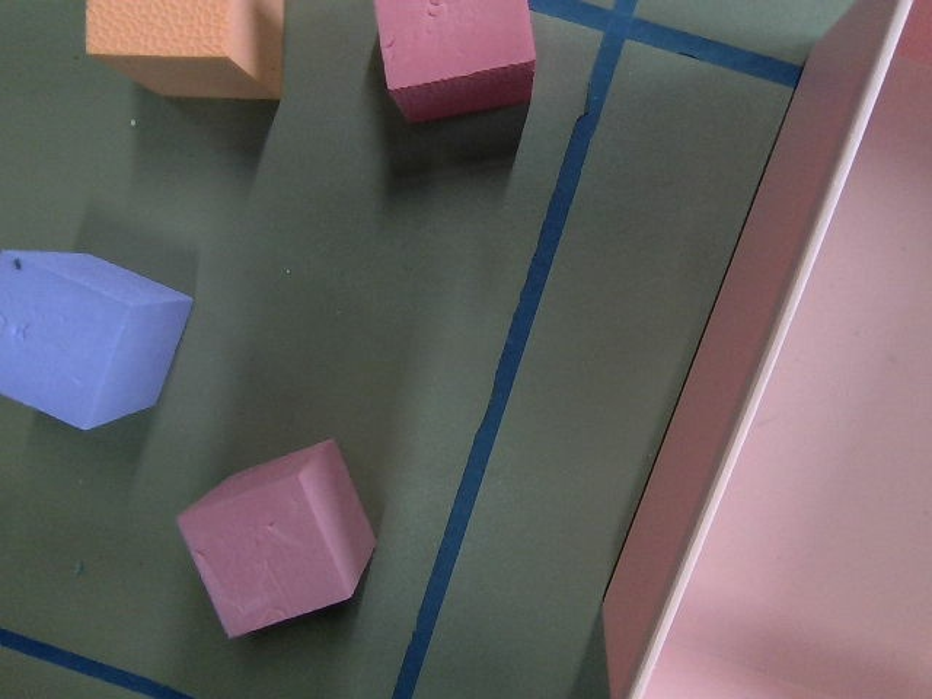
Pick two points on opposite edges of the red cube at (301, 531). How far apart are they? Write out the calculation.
Real size: about 7.8 cm
Edges: (200, 573), (361, 508)
Apparent size = sqrt((361 - 200)^2 + (573 - 508)^2) = 174 px
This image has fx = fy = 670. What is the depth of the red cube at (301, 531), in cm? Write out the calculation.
Distance from the camera = focal length * real size / apparent size = 670 * 7.8 / 174 = 30.0 cm
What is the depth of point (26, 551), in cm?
35.9
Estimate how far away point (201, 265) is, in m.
0.34
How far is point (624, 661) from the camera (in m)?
0.27
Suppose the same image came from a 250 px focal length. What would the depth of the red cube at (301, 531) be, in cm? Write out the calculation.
Distance from the camera = focal length * real size / apparent size = 250 * 7.8 / 174 = 11.2 cm
